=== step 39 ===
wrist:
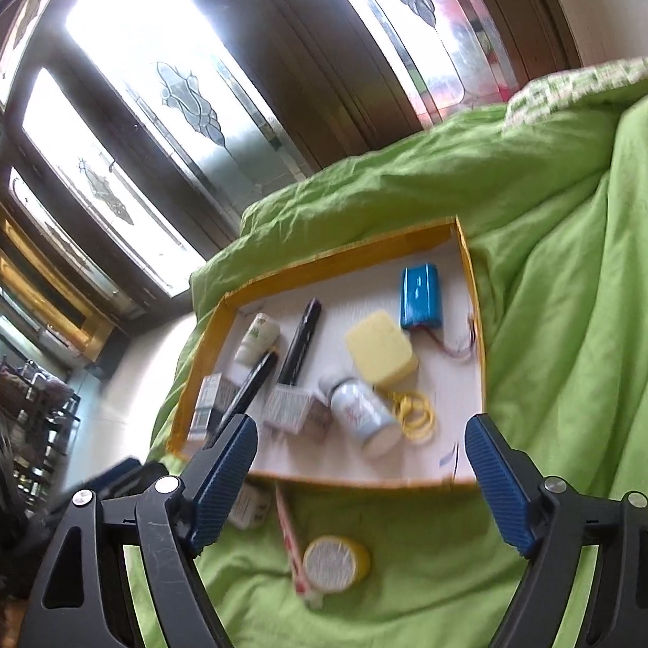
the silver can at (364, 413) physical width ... 3.3 centimeters
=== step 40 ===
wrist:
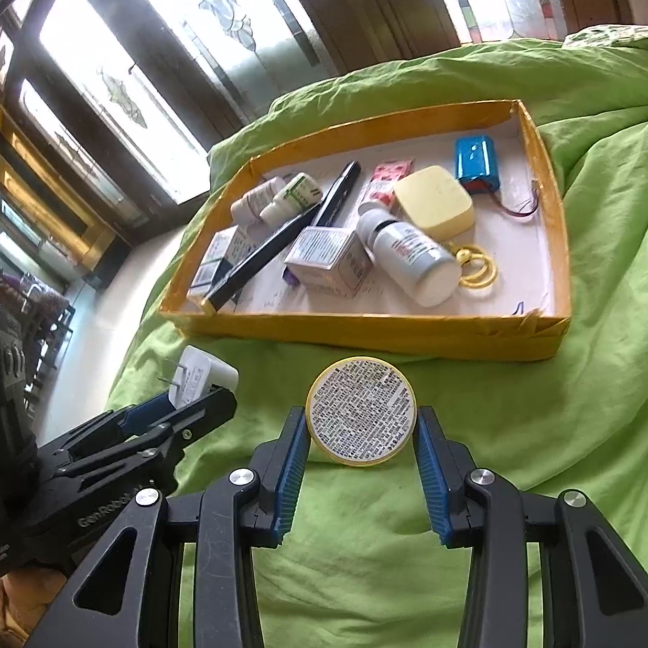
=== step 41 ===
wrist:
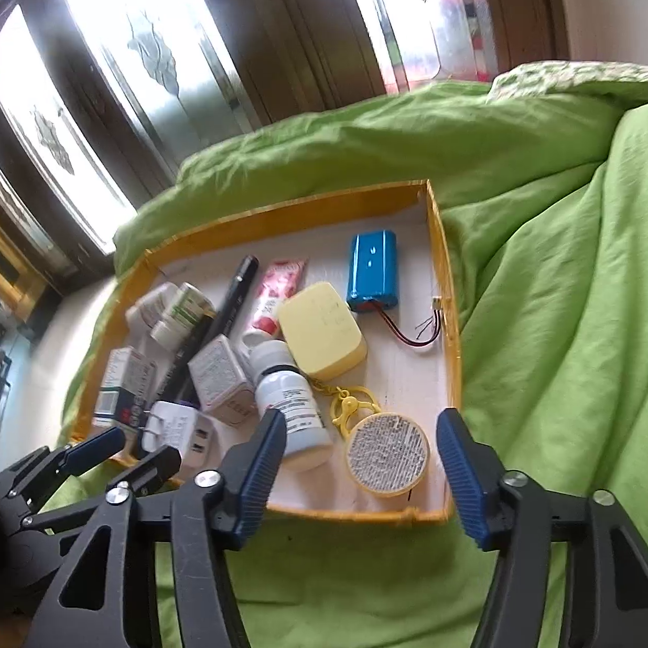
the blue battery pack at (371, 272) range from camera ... 21.7 centimeters
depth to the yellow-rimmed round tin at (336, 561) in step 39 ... 17.3 centimeters
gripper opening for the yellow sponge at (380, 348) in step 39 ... 4.8 centimeters
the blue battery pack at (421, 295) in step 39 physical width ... 3.6 centimeters
